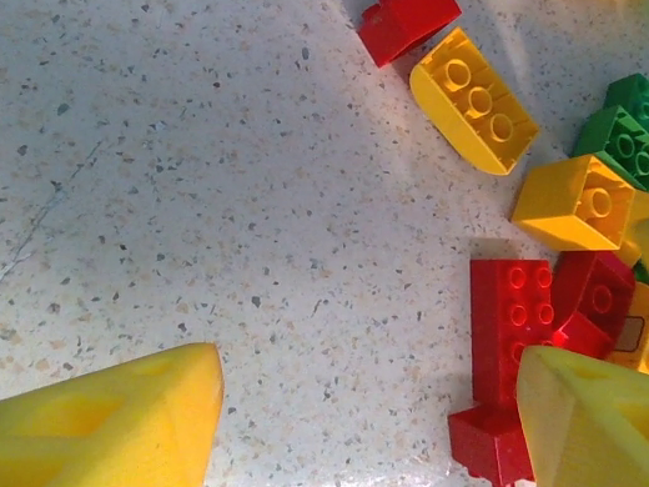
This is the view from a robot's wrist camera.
In a horizontally flipped copy of this photo, which side would the yellow lego seen at <463, 96> be on compared with the small red lego seen at <593, 284>, right or left?
Answer:
right
Looking at a transparency of this image from its reverse side, is the yellow lego seen at <463, 96> to the left or right?
Answer:
left
Working up from the photo's lower edge, would the small red lego seen at <593, 284> be met later than the yellow lego seen at <463, 96>?
Answer:
no
